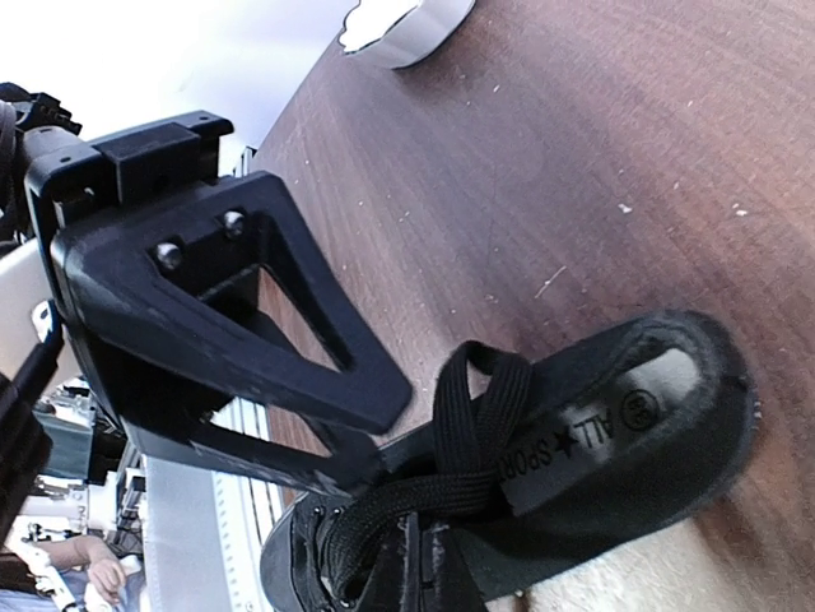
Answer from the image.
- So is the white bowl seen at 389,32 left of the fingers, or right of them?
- left
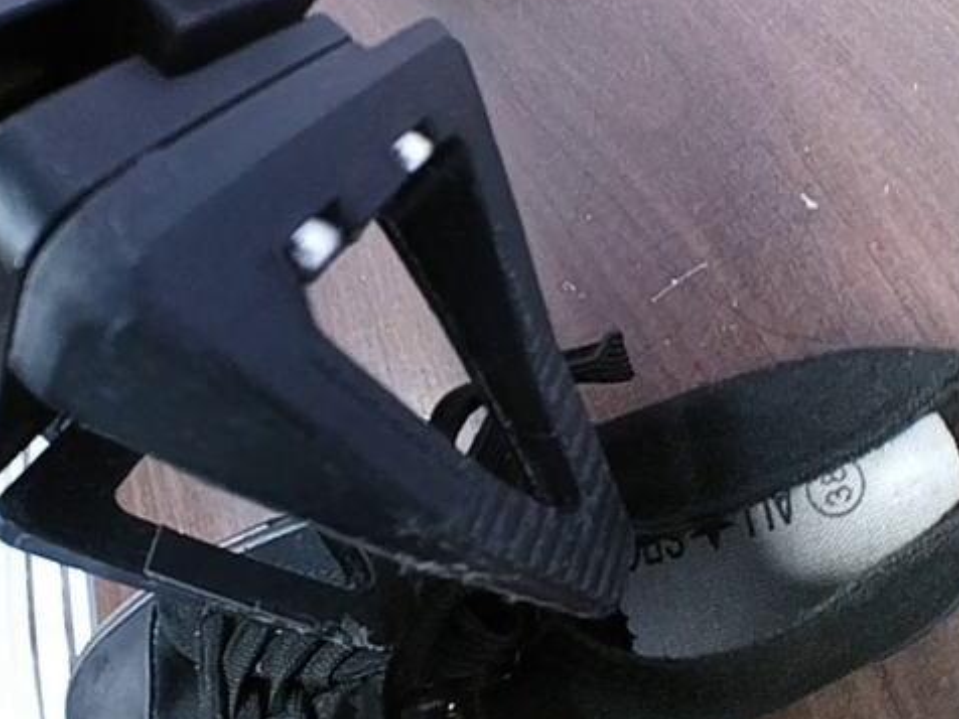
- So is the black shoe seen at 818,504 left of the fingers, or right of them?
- right
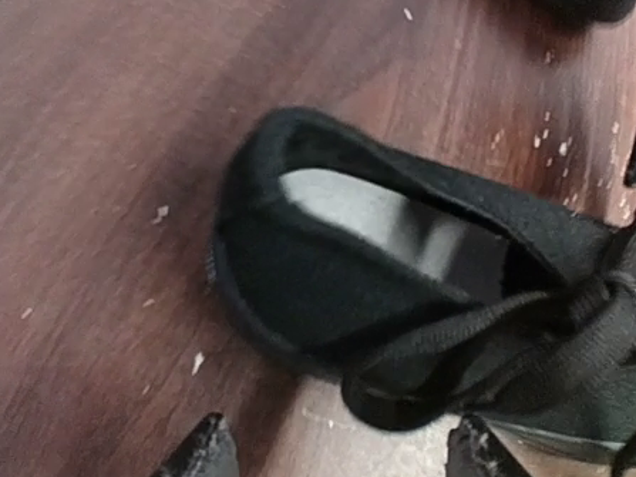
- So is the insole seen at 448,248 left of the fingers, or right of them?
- right
